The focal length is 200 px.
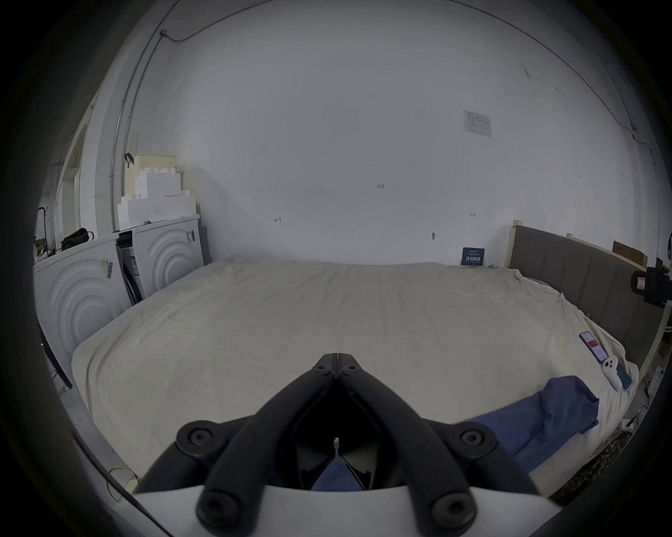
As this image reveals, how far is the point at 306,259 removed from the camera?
127.0 centimetres

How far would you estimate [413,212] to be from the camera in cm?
109.5

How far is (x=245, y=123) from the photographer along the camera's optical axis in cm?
102.9

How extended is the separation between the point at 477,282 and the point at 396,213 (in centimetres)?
60.2

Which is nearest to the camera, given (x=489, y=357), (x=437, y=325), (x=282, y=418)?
(x=282, y=418)

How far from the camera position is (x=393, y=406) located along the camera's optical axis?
6.2 centimetres

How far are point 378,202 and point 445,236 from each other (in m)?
0.467

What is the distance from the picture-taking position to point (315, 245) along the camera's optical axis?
4.046 feet

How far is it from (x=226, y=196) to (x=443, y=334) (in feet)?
4.853

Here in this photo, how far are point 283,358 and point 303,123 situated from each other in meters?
1.257

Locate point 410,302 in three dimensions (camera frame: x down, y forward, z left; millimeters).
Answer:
(120, 679, -265)

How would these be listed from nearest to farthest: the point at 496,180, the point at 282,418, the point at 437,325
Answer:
the point at 282,418, the point at 437,325, the point at 496,180

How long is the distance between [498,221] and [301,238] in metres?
1.333

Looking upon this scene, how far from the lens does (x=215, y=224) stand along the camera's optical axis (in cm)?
129.0

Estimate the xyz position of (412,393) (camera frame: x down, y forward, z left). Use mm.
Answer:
(247, 325, -150)

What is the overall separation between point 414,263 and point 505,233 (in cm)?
72.8

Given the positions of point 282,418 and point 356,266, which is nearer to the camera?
point 282,418

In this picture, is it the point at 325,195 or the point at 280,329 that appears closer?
the point at 280,329

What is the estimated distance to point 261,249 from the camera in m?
1.293

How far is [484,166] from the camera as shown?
92.3 centimetres

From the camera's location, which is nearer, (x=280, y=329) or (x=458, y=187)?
(x=280, y=329)

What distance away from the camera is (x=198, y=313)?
1.886ft

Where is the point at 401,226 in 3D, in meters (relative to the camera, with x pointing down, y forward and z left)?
(-0.256, 1.128, -0.391)
